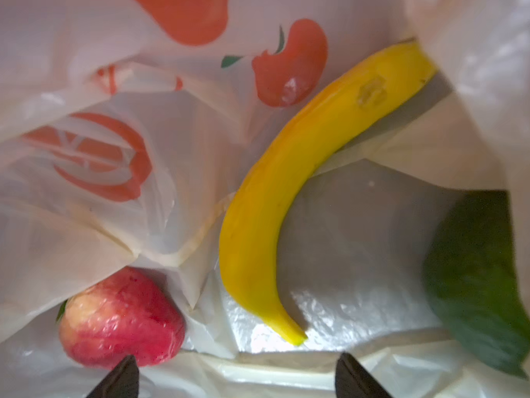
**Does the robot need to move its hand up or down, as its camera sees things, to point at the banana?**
up

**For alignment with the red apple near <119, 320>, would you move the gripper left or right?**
left

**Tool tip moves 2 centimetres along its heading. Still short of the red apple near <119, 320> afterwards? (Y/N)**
Y

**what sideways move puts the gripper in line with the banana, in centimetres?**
4.8 to the right

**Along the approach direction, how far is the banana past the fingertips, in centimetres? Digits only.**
5.9

